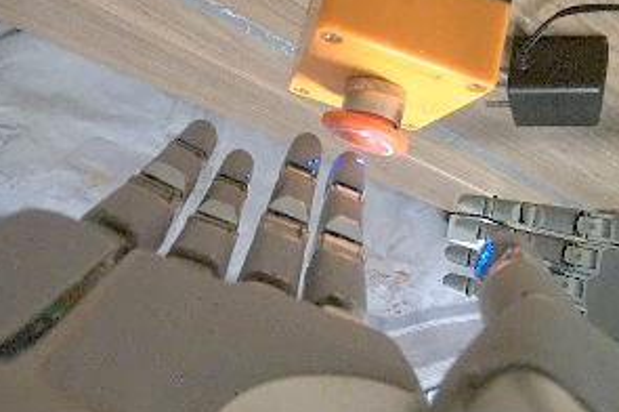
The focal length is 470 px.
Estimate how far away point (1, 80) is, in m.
0.49
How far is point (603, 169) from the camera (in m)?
0.42
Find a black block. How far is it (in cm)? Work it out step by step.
Pixel: (559, 85)
Edge pixels: (558, 36), (558, 125)
Apparent span = 125 - 36 = 89 px
True span ≈ 4.8 cm
Distance = focal length × true span / apparent span = 470 × 4.8 / 89 = 25.3 cm
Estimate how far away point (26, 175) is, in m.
0.49
